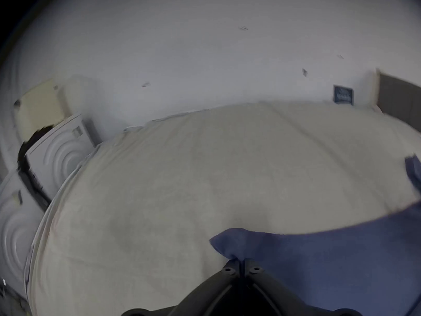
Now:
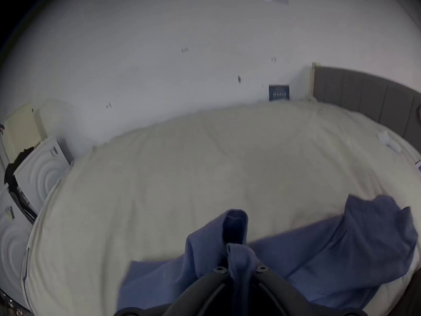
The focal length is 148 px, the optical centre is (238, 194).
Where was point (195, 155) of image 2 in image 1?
[309, 171]
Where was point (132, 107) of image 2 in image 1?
[174, 89]
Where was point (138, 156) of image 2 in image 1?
[195, 153]
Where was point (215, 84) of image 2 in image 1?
[278, 73]
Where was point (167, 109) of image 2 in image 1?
[218, 95]
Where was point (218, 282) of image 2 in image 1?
on the gripper
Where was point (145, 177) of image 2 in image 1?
[224, 198]
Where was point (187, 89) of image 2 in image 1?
[244, 74]
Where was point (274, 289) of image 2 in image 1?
on the gripper
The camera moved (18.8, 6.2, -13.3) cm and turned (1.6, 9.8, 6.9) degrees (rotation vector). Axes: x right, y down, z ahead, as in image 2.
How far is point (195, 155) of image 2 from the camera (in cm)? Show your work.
Same point in image 1: (309, 171)
Lens distortion: too large to triangulate
Estimated depth ≈ 38.0 cm
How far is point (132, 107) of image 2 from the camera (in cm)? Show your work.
Same point in image 1: (174, 89)
Lens distortion: too large to triangulate
Estimated depth ≈ 77.3 cm
